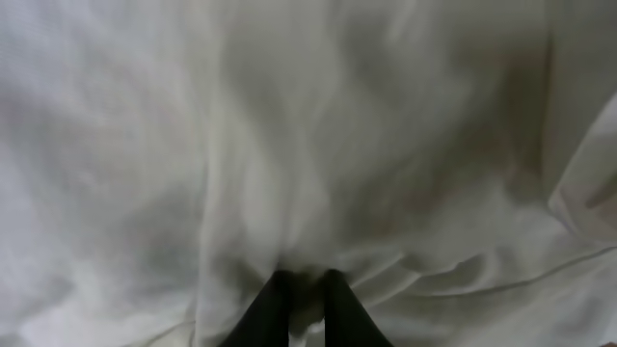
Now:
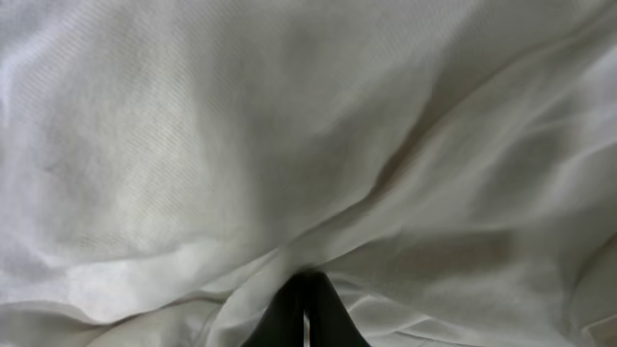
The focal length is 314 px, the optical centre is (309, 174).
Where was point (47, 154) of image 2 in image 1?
out of view
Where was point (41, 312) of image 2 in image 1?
out of view
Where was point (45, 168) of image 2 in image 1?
out of view
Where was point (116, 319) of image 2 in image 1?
out of view
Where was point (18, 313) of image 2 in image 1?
out of view
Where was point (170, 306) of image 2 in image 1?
out of view
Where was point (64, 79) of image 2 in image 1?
out of view
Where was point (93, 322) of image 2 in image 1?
out of view
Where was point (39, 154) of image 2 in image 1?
out of view
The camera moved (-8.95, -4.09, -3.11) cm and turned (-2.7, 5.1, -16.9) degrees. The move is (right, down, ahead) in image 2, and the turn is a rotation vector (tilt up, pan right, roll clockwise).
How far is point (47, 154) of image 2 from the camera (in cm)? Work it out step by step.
Same point in image 1: out of view, so can't triangulate
Depth ~ 7.2 cm
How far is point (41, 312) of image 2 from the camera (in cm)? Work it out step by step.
Same point in image 1: out of view, so can't triangulate
Depth ~ 9.8 cm
